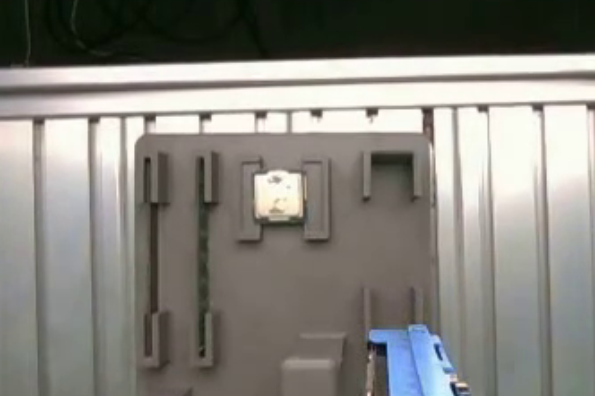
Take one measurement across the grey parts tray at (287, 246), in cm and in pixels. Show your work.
True size ≈ 20.3 cm
Edges: (137, 290), (432, 290)
Apparent size = 432 - 137 = 295 px
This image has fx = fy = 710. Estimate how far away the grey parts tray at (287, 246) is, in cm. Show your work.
Distance from the camera = focal length * true size / apparent size = 710 * 20.3 / 295 = 48.9 cm
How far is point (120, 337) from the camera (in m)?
0.499
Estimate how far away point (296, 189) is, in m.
0.483
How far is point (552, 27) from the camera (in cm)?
135.1
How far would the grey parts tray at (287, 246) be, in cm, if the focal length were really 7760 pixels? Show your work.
Distance from the camera = focal length * true size / apparent size = 7760 * 20.3 / 295 = 534.0 cm
